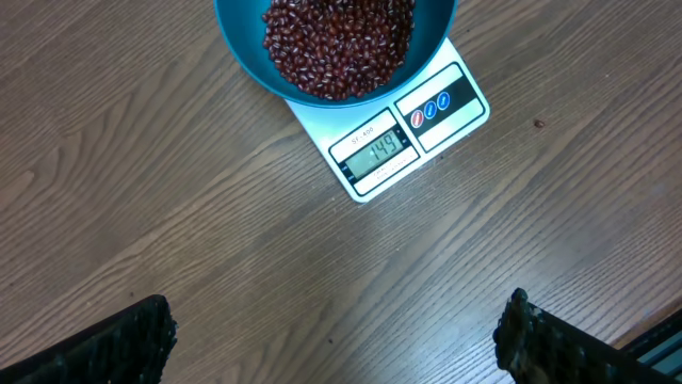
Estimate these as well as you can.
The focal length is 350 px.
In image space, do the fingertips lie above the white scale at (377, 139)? no
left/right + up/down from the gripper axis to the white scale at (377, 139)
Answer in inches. 1.3 inches to the right, 1.0 inches down
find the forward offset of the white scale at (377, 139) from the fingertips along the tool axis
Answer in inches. around 9.4 inches
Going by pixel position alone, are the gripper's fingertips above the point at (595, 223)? no
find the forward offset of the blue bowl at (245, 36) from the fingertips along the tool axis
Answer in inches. around 8.9 inches
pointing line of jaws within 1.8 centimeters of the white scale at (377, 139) no
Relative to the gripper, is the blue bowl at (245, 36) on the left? yes
